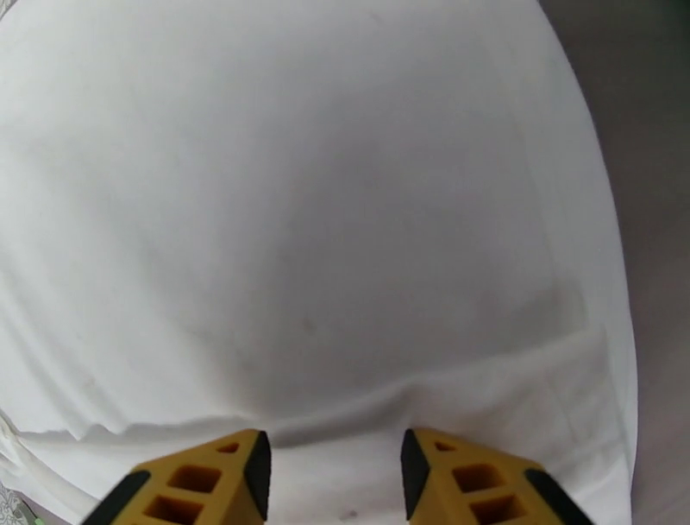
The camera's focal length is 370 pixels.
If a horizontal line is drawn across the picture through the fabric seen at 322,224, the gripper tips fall below it.
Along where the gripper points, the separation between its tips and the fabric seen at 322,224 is 2.5 cm.
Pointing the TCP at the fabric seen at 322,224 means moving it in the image up.
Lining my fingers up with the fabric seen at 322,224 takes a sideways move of 0.8 cm left.
